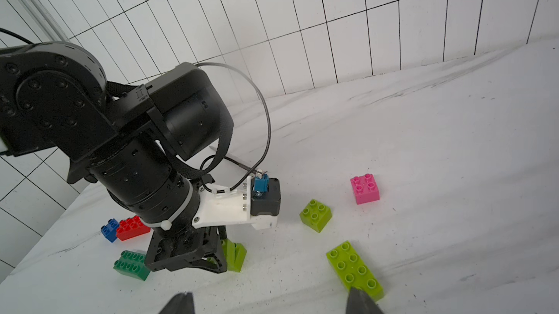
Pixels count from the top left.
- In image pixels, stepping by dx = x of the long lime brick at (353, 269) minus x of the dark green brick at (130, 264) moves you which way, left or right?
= right
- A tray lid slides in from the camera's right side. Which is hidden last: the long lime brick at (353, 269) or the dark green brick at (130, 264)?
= the dark green brick
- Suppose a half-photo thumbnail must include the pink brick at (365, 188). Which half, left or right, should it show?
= right
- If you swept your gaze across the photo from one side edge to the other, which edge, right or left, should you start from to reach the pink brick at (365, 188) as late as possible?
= left
